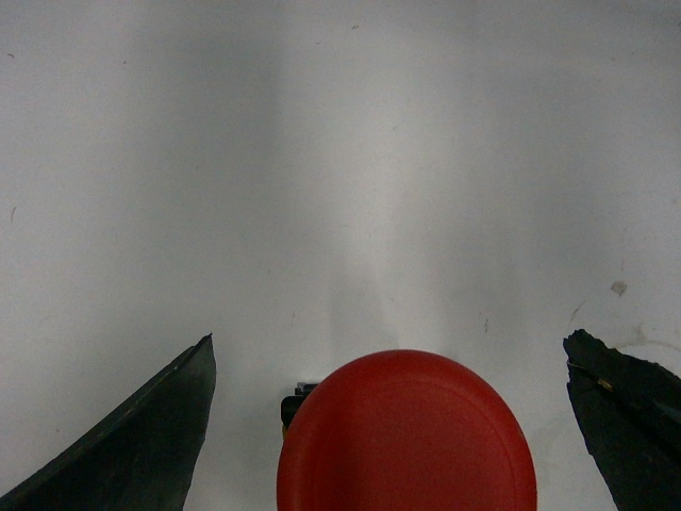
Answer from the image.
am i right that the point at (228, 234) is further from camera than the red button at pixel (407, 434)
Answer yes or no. yes
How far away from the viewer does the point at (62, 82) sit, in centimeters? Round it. 16 cm
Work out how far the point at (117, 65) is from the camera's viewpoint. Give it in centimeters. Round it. 16 cm
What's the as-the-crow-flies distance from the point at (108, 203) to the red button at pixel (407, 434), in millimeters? 128 mm
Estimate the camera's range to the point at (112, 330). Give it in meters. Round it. 0.13 m
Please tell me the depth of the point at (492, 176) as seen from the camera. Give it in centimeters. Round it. 16 cm
